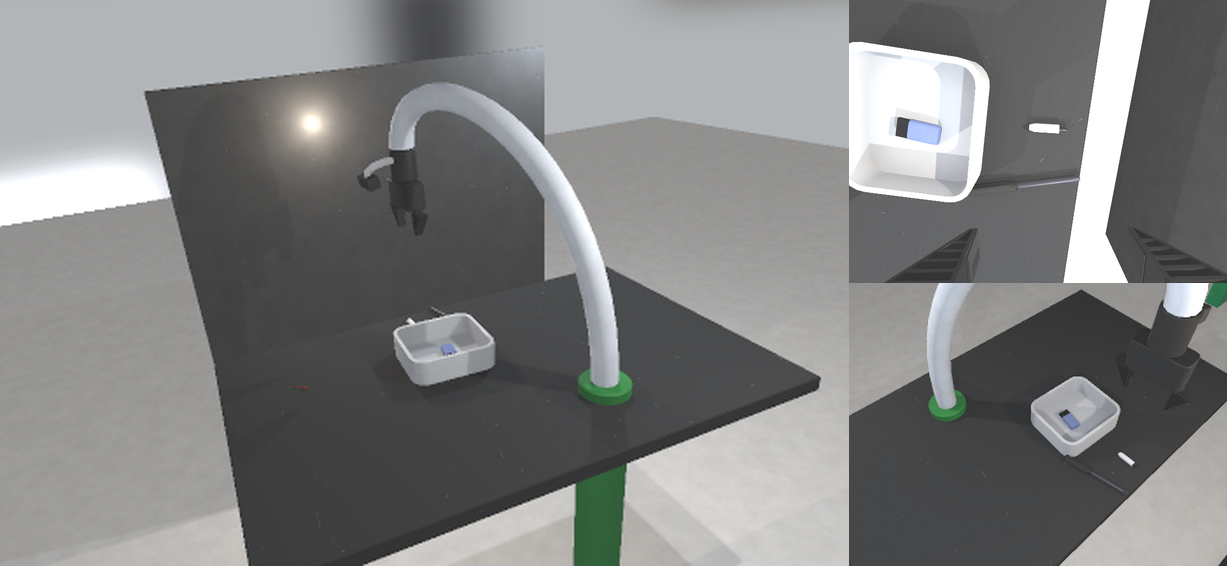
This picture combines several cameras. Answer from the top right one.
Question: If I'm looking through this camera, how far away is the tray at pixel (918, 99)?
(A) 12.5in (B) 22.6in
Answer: A

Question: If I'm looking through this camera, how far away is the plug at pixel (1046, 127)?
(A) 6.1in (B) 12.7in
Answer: B

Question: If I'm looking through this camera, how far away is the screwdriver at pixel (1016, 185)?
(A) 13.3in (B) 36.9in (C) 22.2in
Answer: A

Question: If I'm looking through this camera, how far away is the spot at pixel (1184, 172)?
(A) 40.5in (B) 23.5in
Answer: B

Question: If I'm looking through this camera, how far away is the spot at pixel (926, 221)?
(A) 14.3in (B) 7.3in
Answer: A

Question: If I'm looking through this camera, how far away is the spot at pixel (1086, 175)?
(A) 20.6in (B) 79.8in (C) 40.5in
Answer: C

